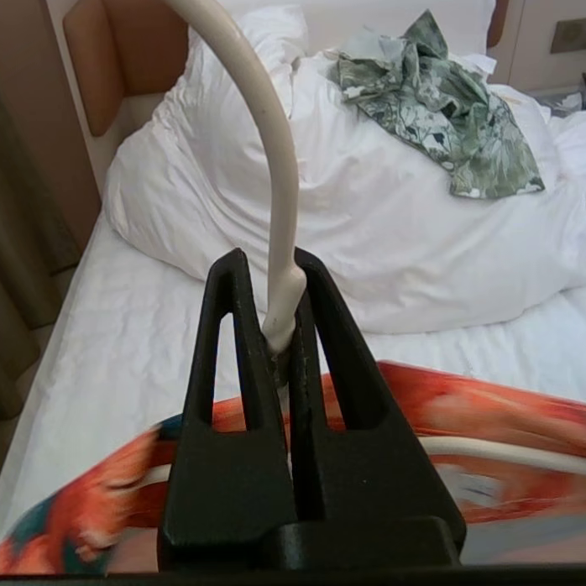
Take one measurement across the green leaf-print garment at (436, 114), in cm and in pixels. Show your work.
Physical size: about 38.5 cm
Edge pixels: (367, 31), (504, 197)
Size in the image = sqrt((504 - 367)^2 + (197 - 31)^2) = 215 px
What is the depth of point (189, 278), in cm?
115.3
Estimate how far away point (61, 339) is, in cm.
105.5
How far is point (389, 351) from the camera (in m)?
0.935
